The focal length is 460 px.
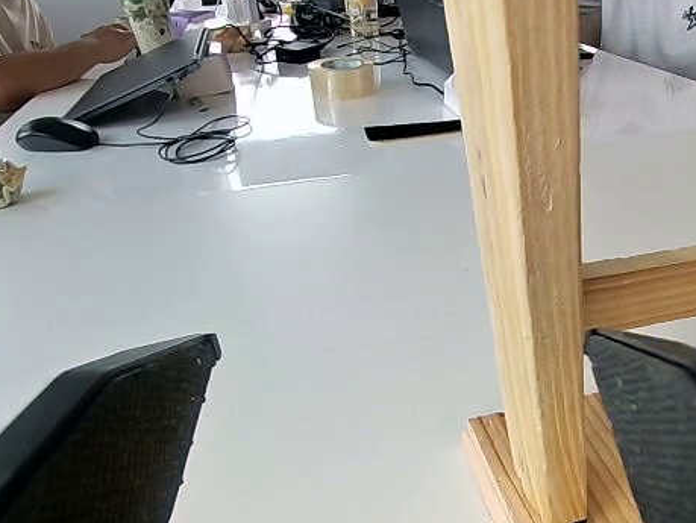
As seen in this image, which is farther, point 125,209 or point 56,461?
point 125,209

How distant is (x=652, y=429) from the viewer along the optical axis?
0.221 ft

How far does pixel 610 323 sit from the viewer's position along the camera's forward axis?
151 mm

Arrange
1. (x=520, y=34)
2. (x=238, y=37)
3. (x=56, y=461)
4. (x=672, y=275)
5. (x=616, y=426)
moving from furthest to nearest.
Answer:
1. (x=238, y=37)
2. (x=672, y=275)
3. (x=520, y=34)
4. (x=616, y=426)
5. (x=56, y=461)

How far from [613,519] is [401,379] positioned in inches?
5.51

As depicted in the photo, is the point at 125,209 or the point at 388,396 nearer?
the point at 388,396

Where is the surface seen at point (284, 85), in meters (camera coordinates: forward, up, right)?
(0.900, 0.319, -0.114)

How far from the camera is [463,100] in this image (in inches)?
5.23

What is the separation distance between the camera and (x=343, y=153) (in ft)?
2.031

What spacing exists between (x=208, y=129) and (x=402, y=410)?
1.905ft

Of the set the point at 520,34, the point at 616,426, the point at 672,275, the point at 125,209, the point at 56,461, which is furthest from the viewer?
the point at 125,209

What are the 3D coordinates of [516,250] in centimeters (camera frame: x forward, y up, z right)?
(12.9, 0.3, 4.8)

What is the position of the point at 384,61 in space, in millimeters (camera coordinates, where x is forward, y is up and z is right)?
(1008, 412, 79)

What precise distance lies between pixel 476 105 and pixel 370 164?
1.527 feet

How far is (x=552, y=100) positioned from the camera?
0.369ft

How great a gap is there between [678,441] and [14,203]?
2.119 ft

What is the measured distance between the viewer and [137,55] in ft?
3.414

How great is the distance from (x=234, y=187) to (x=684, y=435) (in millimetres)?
537

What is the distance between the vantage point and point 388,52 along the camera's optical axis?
1.067m

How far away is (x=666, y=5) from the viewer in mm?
942

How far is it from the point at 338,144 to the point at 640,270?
535 millimetres

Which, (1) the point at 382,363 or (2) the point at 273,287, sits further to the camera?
(2) the point at 273,287

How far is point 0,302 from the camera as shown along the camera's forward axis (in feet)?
1.281
